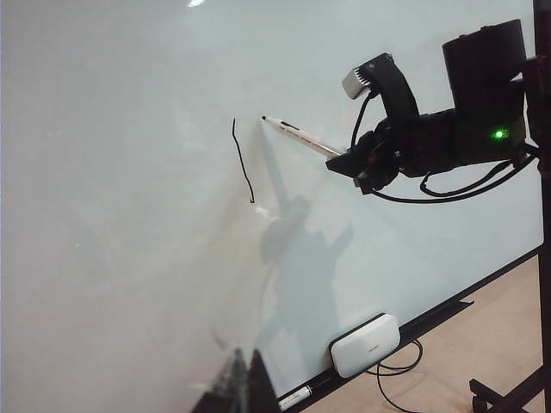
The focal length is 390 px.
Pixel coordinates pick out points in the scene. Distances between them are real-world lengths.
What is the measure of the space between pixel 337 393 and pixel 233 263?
3.924 ft

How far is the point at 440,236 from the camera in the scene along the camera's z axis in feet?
2.361

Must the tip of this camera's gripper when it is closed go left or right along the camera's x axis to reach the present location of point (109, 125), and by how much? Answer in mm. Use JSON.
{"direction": "left", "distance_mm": 189}

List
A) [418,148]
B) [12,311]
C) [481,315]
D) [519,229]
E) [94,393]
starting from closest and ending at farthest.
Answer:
1. [418,148]
2. [12,311]
3. [94,393]
4. [519,229]
5. [481,315]

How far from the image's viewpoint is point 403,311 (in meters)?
0.707

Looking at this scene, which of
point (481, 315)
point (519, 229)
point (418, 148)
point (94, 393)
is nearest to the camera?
point (418, 148)

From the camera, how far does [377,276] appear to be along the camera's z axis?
2.189ft

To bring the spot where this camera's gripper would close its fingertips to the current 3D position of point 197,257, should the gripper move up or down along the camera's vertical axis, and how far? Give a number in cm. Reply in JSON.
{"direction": "down", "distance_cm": 2.9}

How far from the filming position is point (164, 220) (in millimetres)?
494

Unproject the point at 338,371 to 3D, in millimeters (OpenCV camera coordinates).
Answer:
(90, 264, 633)

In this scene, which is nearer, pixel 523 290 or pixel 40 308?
pixel 40 308

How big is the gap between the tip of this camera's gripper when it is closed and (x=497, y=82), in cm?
33.0

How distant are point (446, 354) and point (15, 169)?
1.610 m

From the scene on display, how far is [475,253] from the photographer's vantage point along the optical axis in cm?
77.0

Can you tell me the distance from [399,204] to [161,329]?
0.422m

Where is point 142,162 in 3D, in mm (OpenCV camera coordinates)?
(-169, -55, 472)

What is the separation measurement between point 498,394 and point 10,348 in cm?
132.0

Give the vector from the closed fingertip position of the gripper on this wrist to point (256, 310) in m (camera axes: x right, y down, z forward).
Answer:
(-0.029, 0.113, 0.479)

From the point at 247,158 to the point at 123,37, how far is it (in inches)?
7.93

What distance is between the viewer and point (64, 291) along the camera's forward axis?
456 mm

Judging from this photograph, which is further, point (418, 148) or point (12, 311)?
point (12, 311)

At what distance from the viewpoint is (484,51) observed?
0.322 m

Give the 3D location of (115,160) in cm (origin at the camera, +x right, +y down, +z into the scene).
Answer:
(-19.5, -5.5, 45.9)

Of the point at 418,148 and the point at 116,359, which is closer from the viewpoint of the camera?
the point at 418,148

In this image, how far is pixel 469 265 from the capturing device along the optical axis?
2.518ft

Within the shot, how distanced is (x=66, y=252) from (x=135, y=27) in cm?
26.9

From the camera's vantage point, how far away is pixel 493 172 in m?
0.361
